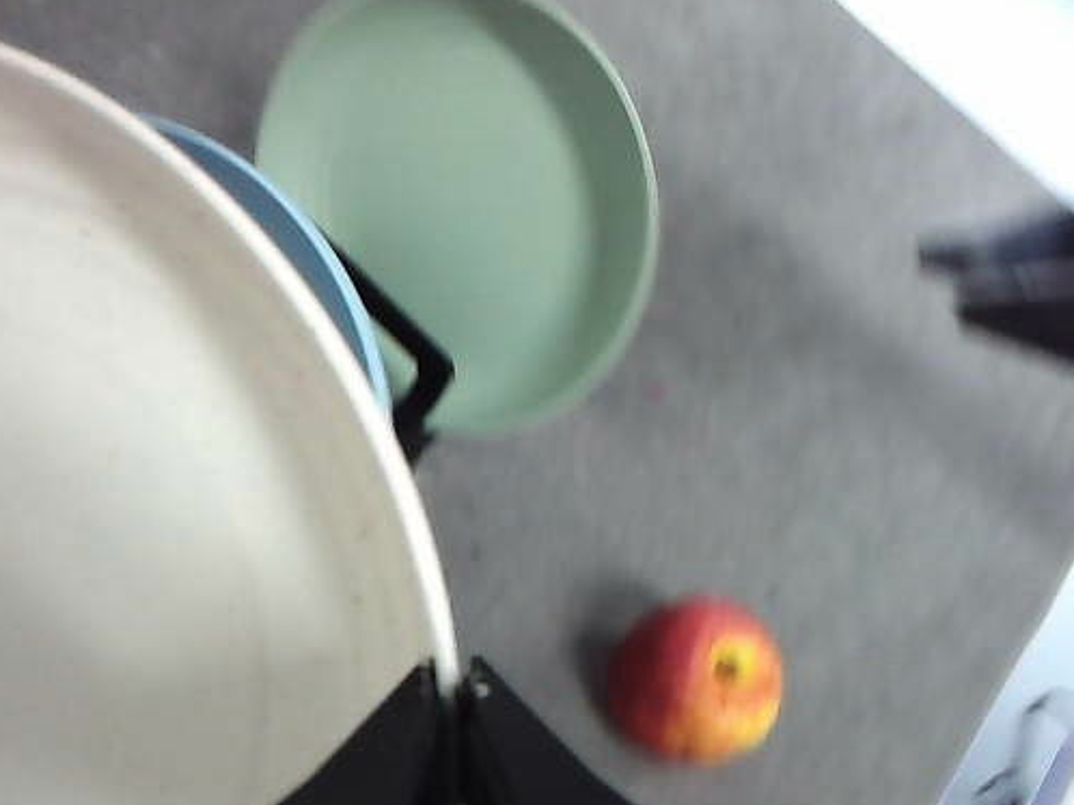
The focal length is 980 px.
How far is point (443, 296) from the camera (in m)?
0.456
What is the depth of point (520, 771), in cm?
9.7
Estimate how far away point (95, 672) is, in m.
0.169
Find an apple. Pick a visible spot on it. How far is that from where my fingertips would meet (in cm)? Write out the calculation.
Where the fingertips would meet: pixel (451, 691), depth ≈ 13.3 cm
Apple: pixel (695, 678), depth ≈ 41.7 cm
Ahead = object depth − fingertip depth = 41.7 − 13.3 = 28.4 cm
Right of the fingertips ≈ 10.3 cm
Down from the fingertips ≈ 5.2 cm
Straight-line distance = √(ahead² + right² + down²) = √(28.4² + 10.3² + 5.2²) = 30.7 cm
